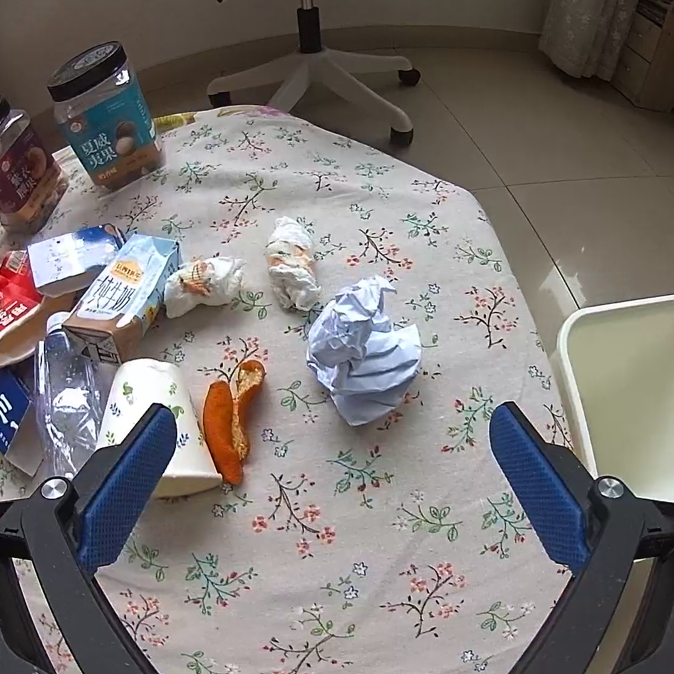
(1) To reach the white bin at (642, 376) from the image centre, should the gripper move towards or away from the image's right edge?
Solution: towards
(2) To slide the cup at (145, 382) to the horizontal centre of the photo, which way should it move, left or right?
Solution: right
